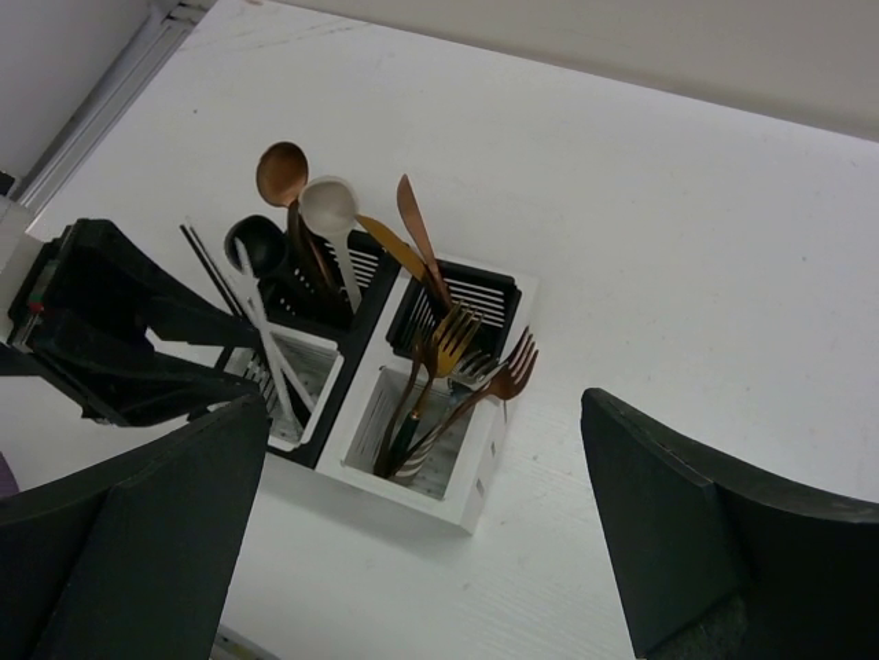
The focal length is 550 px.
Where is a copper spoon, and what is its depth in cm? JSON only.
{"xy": [283, 173], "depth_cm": 41.9}
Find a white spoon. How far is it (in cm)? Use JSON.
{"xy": [330, 206], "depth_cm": 42.0}
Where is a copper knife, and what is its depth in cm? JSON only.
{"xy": [416, 234], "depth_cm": 40.6}
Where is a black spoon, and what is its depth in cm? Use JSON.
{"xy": [253, 245], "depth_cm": 42.0}
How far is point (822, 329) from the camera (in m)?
0.500
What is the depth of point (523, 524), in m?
0.463
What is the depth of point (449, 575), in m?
0.454
